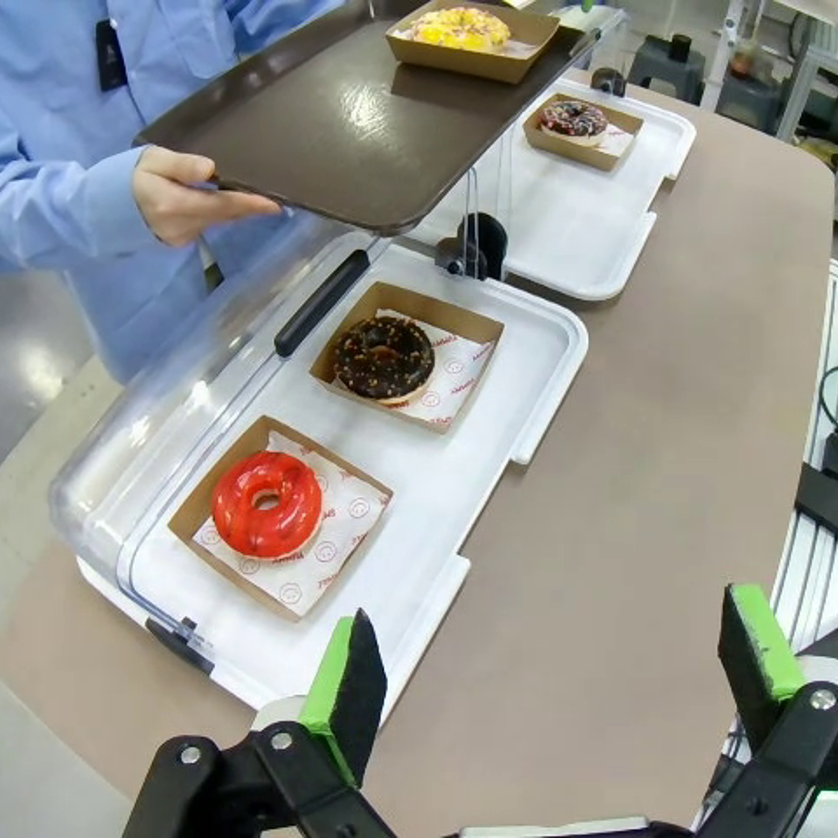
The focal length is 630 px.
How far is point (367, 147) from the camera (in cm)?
46.3
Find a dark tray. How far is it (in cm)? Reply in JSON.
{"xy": [320, 131], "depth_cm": 47.8}
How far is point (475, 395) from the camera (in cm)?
58.7
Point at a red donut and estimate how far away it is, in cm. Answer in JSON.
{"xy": [267, 505], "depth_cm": 49.1}
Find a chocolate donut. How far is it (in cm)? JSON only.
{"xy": [379, 355], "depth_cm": 57.1}
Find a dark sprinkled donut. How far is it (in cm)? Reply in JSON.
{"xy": [573, 121], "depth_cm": 80.3}
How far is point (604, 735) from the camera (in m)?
0.438
